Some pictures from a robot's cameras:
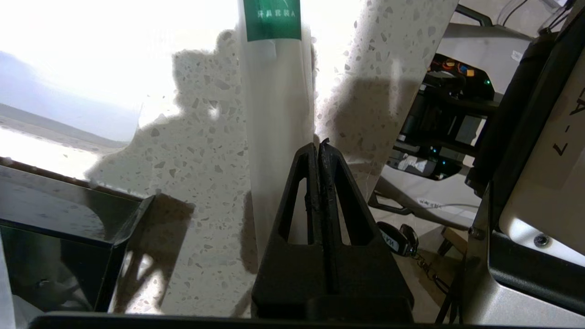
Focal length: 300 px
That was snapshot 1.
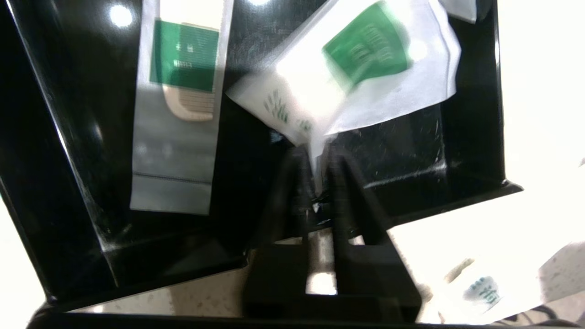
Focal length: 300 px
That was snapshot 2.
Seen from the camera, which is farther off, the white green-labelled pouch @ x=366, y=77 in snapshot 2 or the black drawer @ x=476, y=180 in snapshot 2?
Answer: black drawer
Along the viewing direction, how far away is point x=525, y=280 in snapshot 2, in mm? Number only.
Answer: 195
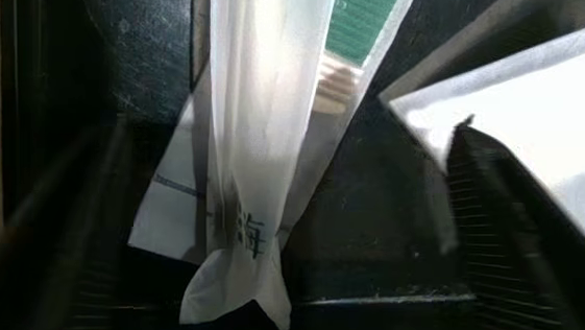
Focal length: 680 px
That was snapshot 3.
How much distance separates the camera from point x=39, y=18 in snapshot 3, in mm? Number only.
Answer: 149
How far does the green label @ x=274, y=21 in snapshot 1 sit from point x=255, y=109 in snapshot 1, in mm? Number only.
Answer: 37
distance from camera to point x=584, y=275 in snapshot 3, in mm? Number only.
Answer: 97
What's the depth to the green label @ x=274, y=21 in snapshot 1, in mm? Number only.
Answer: 121
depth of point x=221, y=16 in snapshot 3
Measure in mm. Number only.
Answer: 142
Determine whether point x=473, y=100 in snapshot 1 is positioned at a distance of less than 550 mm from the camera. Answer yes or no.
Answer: no
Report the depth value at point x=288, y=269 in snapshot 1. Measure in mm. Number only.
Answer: 74
